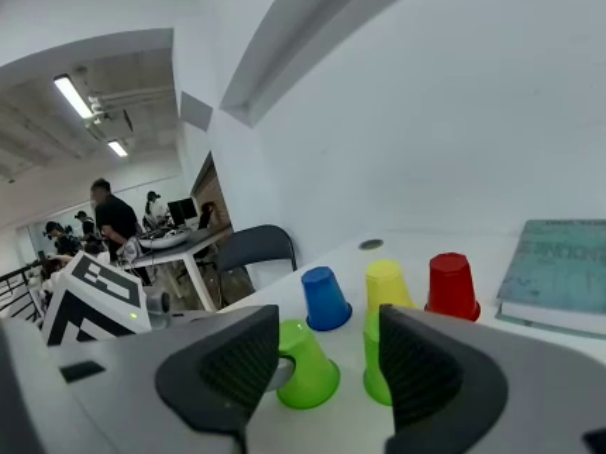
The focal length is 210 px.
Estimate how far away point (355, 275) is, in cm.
42.0
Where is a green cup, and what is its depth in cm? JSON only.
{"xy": [312, 385], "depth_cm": 17.0}
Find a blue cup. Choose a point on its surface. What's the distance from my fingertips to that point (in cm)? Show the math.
Where the fingertips would meet: pixel (313, 305), depth ≈ 10.7 cm
Blue cup: pixel (327, 308), depth ≈ 28.3 cm
Ahead = object depth − fingertip depth = 28.3 − 10.7 = 17.6 cm
Right of the fingertips ≈ 0.9 cm
Down from the fingertips ≈ 9.2 cm
Straight-line distance = √(ahead² + right² + down²) = √(17.6² + 0.9² + 9.2²) = 19.9 cm
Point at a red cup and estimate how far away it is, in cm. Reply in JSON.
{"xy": [453, 296], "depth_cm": 21.3}
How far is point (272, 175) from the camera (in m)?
1.11
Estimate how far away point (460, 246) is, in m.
0.40
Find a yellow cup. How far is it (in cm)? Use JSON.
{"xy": [386, 286], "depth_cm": 24.7}
